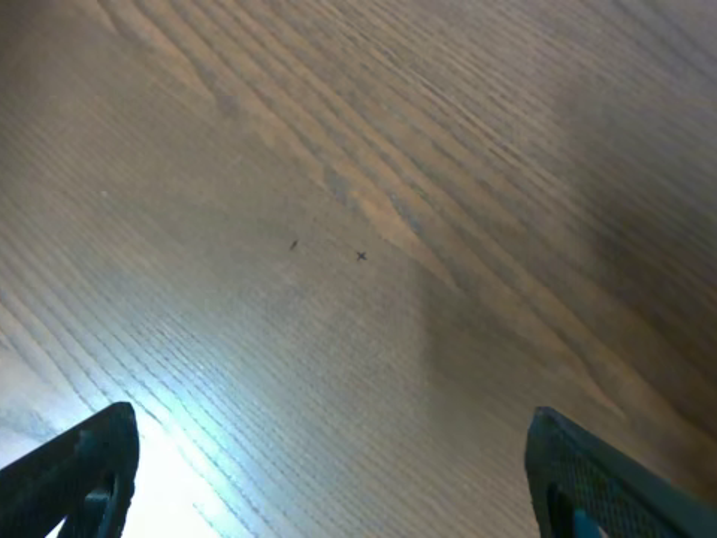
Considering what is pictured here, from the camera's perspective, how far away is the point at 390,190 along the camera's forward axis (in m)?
0.28

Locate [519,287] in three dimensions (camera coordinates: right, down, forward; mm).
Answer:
(88, 10, 270)

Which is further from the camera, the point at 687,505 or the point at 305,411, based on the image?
the point at 305,411

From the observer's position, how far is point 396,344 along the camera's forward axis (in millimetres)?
263

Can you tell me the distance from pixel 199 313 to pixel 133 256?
5.1cm

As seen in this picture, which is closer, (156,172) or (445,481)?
(445,481)

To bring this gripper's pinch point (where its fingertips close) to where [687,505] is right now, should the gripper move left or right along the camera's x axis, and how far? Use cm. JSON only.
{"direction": "right", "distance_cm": 4.7}

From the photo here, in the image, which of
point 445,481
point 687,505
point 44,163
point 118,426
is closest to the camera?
point 687,505

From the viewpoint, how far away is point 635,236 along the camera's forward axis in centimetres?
27.8

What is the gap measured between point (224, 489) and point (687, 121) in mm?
333

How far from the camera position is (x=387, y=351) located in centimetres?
26.2

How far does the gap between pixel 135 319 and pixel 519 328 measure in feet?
0.69

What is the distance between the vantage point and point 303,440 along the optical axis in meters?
0.25

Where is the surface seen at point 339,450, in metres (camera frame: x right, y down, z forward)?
(-0.010, 0.094, 0.251)

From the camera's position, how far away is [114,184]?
0.28m

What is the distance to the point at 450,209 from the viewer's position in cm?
27.8

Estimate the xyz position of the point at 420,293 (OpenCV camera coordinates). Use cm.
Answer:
(3.4, 1.4, 26.8)

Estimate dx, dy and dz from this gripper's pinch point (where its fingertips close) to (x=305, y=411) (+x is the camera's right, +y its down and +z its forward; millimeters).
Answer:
(-23, 41, 160)

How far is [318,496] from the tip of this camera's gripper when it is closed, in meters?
0.17

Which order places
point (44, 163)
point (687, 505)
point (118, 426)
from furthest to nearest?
point (44, 163)
point (118, 426)
point (687, 505)

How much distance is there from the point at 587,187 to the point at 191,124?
23.4cm

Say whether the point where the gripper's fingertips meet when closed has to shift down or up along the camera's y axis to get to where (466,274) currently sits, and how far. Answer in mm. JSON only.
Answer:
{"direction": "up", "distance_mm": 32}

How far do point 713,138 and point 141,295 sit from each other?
1.118 feet

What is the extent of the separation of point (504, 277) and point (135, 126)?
0.765 feet

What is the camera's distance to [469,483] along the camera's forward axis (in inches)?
9.83

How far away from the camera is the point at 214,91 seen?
290 mm

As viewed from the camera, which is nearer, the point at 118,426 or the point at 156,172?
the point at 118,426
